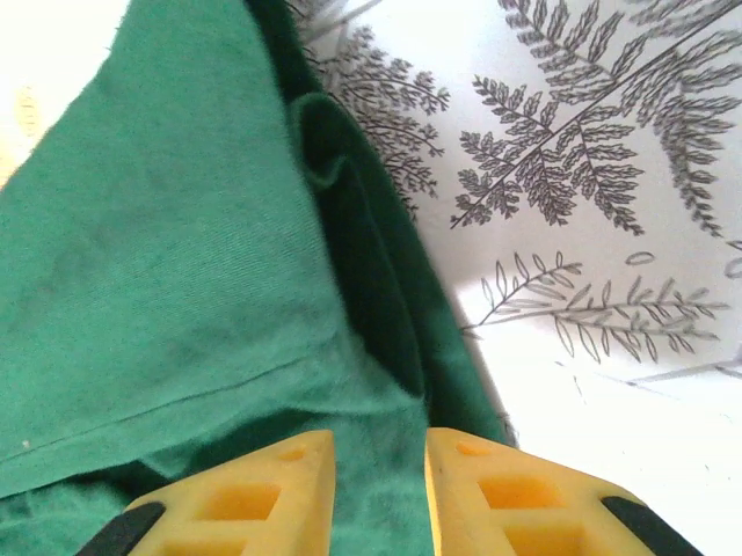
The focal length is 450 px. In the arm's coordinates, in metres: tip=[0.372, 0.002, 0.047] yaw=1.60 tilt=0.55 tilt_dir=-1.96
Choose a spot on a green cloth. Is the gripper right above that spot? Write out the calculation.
Green cloth: at (235, 277)
Spot straight below the gripper: (422, 402)
Error right in the image ≈ -0.047 m
Error up in the image ≈ 0.029 m
Image right, in the arm's axes = (cos(yaw), sin(yaw)) = (cos(1.60), sin(1.60)) = (-0.029, 1.000)
Image up, in the arm's axes = (-sin(yaw), cos(yaw)) = (-1.000, -0.029)
Move = error right × image right + error up × image up = -0.047 × (-0.029, 1.000) + 0.029 × (-1.000, -0.029) = (-0.028, -0.048) m
Target = tip + move = (0.372, 0.002) + (-0.028, -0.048) = (0.344, -0.046) m
Length of the move = √((-0.028)² + (-0.048)²) = 0.056 m
Lined up (within 0.02 m)? 0.056 ≥ 0.02, so no
